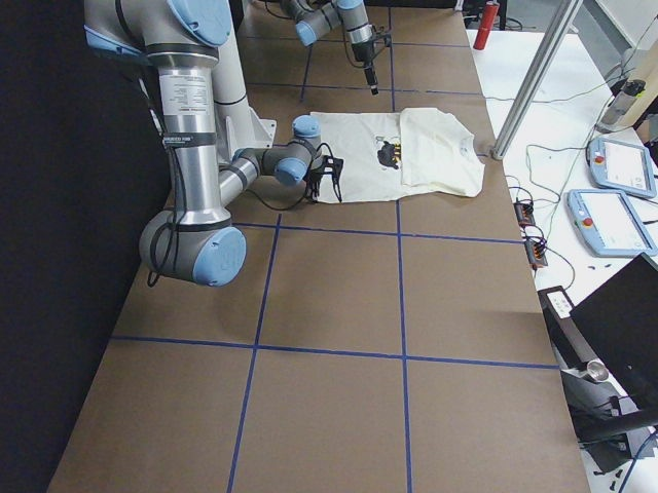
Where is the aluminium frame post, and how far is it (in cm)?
(562, 17), 102.3 cm
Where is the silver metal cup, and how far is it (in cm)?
(596, 368), 106.9 cm
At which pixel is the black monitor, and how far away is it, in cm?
(619, 319), 86.9 cm
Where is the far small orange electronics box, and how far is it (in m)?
(523, 211), 1.382 m
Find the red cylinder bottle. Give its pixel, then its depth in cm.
(490, 14), 195.7 cm
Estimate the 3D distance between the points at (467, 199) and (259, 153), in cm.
73.6
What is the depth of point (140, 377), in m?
0.977
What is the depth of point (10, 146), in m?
0.719
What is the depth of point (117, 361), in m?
0.998
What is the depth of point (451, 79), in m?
1.751
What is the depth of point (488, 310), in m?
1.084
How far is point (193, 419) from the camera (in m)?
0.916
